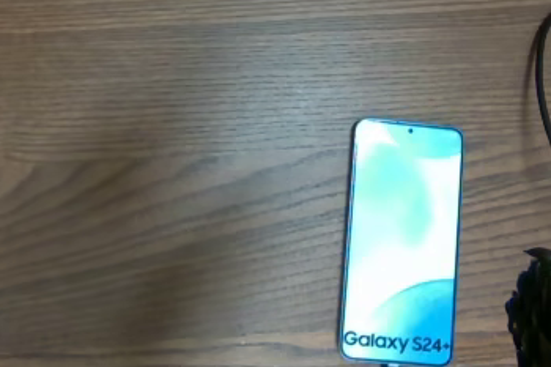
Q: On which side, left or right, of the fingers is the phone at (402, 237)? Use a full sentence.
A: Horizontally, the phone at (402, 237) is offset from the gripper to the right.
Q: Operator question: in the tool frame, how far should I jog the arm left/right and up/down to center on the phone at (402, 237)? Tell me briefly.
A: You'd move 110 mm to the right and 152 mm down.
